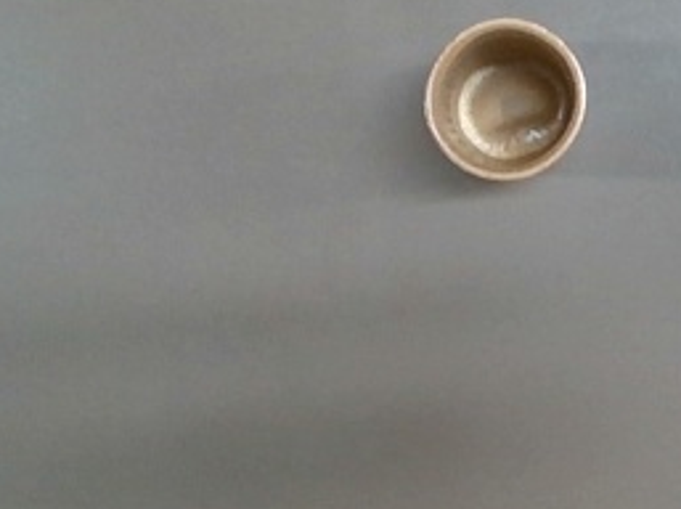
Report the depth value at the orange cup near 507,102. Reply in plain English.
The orange cup near 507,102 appears at a camera distance of 59.8 centimeters.
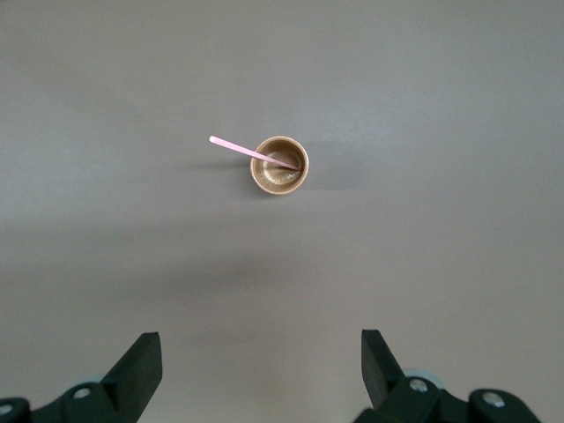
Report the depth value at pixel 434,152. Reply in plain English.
Pixel 434,152 appears at a camera distance of 57.5 centimeters.
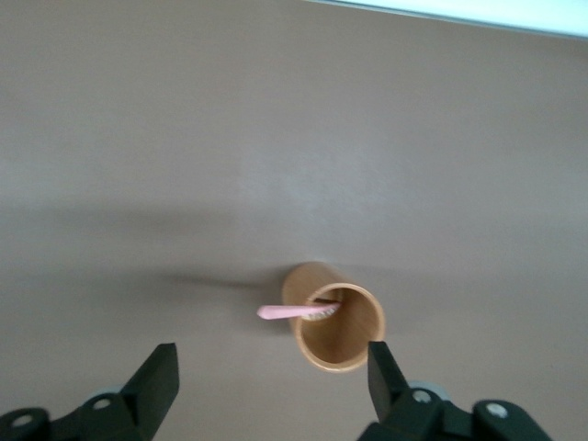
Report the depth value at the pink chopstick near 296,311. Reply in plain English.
The pink chopstick near 296,311 appears at a camera distance of 28.2 centimeters.
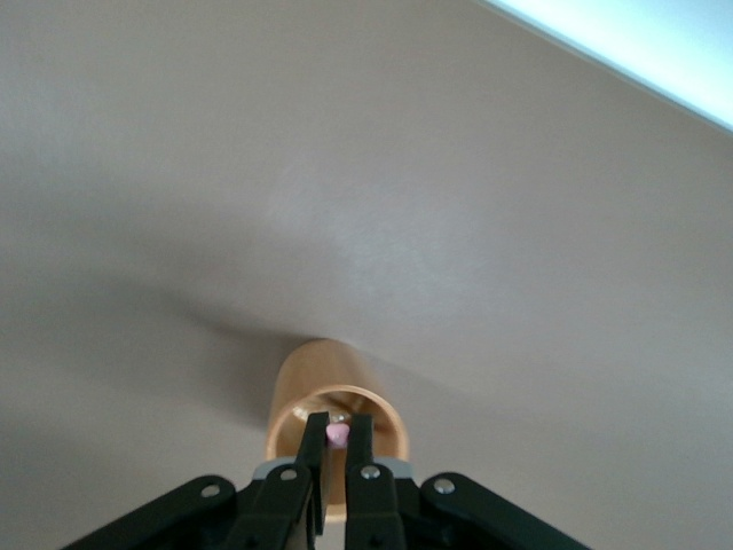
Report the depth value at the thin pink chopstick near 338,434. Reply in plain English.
The thin pink chopstick near 338,434 appears at a camera distance of 14.7 centimeters.
